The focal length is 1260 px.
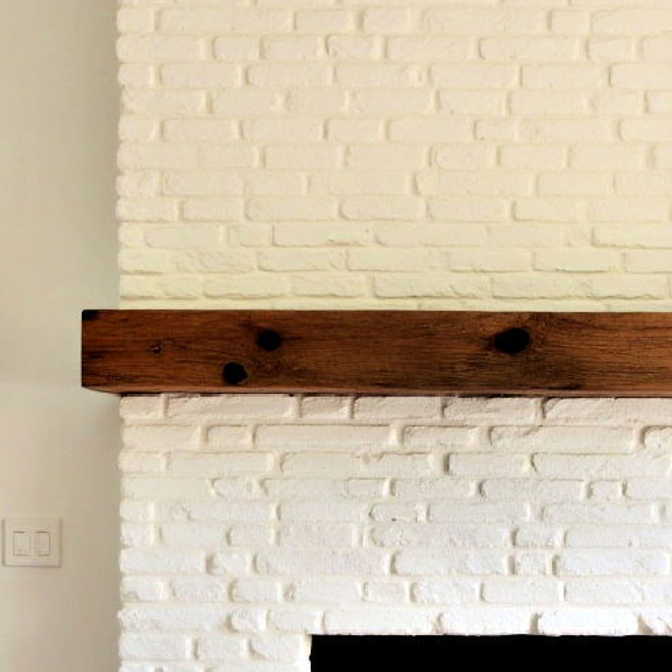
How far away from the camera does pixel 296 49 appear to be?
109 inches

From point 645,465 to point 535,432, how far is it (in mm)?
240

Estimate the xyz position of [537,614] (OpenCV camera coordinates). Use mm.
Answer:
(414, 573, 2538)

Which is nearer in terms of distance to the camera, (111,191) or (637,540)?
(637,540)

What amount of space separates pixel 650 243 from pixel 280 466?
907 millimetres

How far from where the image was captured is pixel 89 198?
9.90ft

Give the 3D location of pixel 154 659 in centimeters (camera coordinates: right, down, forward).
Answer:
(-38, 68, 265)

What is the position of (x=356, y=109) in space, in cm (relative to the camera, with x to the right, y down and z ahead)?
(5, -47, 273)

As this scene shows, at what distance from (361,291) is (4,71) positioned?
3.34 feet

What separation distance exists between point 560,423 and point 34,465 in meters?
1.22

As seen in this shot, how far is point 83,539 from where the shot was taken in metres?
2.94

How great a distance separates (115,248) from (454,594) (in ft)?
3.67

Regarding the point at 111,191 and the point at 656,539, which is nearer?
the point at 656,539

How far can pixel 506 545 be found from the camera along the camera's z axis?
2.57 metres

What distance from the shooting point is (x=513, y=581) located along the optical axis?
2560 mm

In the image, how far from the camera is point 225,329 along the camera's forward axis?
2.51 m

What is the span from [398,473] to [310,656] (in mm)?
435

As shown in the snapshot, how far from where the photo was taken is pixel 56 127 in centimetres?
305

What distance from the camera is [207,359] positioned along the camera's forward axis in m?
2.51

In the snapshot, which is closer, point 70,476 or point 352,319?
point 352,319

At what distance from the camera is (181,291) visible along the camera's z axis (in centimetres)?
274
